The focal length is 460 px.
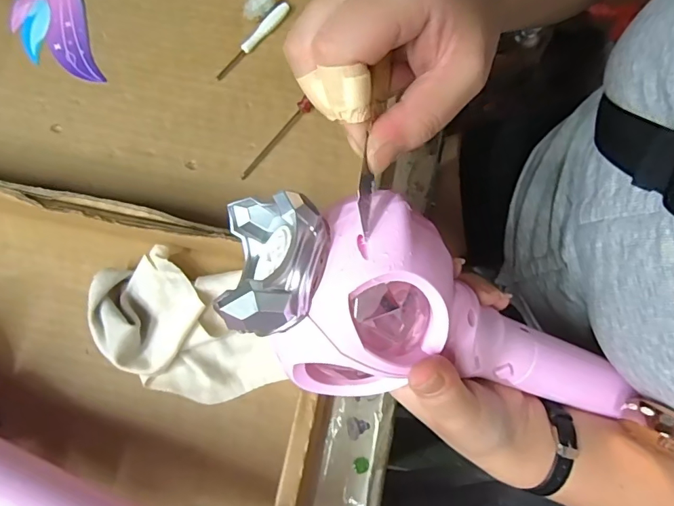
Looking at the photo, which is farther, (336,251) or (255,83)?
(255,83)

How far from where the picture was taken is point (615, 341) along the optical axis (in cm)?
26.3

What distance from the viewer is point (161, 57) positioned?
0.37m

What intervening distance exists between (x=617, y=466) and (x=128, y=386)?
0.32 m

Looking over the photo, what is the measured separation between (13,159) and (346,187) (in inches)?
9.98

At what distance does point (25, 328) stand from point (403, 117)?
0.993ft

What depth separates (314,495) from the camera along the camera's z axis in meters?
0.31

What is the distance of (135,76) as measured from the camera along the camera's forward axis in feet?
1.19

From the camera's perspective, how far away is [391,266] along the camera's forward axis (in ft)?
0.59

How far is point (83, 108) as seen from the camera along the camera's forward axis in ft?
1.17

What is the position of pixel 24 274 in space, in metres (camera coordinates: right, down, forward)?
(-0.225, 0.015, 0.328)

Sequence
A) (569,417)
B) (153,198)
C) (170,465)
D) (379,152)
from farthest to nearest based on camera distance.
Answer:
(153,198)
(170,465)
(569,417)
(379,152)

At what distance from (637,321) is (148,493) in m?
0.31

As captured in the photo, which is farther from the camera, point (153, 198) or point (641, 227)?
point (153, 198)

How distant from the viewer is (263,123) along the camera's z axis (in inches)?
14.07

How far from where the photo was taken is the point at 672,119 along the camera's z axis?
230 mm

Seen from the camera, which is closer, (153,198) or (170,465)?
(170,465)

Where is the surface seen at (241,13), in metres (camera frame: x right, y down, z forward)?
(-0.078, -0.196, 0.372)

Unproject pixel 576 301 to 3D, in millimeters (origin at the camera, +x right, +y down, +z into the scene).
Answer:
(182, 37, 346)

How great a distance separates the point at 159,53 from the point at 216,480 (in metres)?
0.33

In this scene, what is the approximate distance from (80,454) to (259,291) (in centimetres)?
22.5

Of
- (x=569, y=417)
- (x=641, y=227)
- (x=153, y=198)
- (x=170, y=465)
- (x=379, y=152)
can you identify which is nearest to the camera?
(x=379, y=152)

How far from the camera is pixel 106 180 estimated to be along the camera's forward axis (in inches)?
13.56
